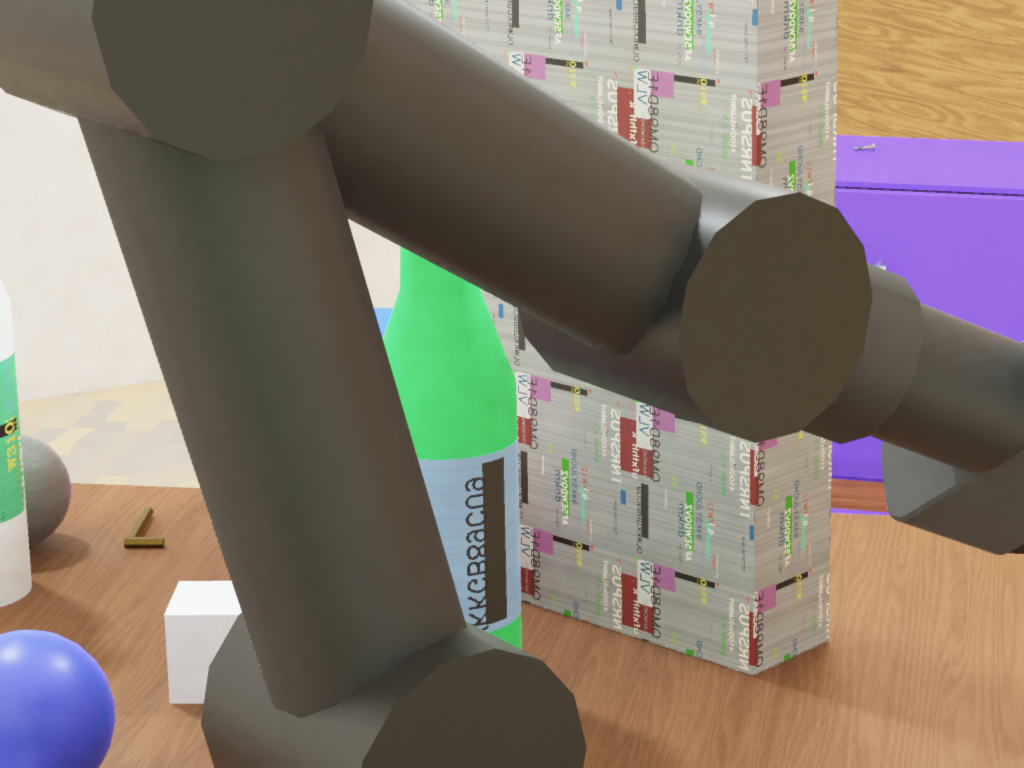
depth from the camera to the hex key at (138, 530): 131.3 cm
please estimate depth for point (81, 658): 101.0 cm
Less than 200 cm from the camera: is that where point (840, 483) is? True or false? False
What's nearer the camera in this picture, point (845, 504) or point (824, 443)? Point (824, 443)
